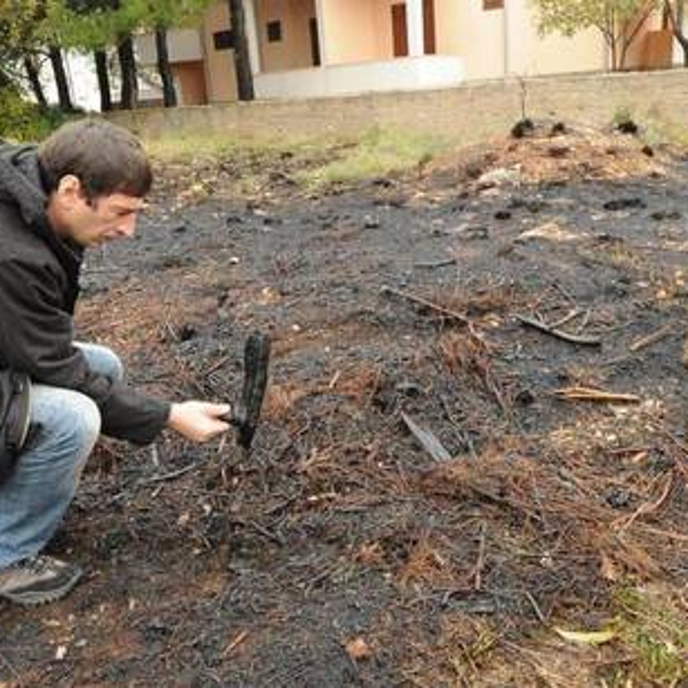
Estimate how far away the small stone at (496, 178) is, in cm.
719.1
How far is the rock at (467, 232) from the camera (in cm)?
547.7
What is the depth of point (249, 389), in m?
2.262
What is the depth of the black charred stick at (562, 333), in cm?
347.7
